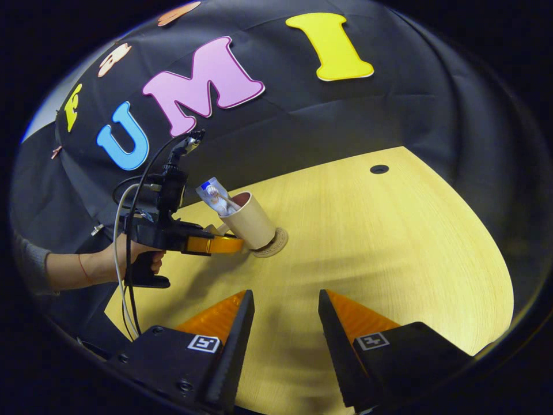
> Can you tell me which is farther away, the yellow wooden table @ <403, 242> or the round cork coaster @ <277, 245>? Tell me briefly.
Probably the round cork coaster.
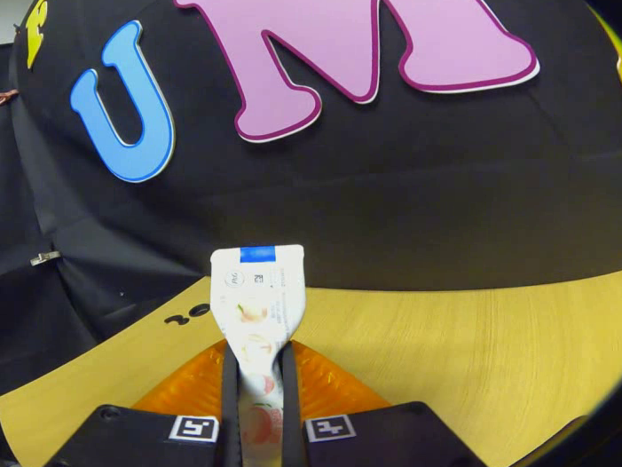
> Can you tell me which is farther away, the surface at <304, 351> or the surface at <211, 173>? Tell me briefly.
Probably the surface at <211, 173>.
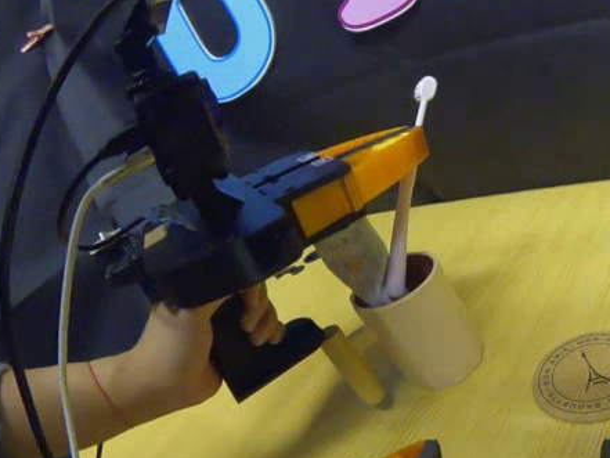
> Can you tell me which is farther away, the surface at <327, 50> or the cup @ <423, 332>? Tell me briefly.
Probably the surface at <327, 50>.
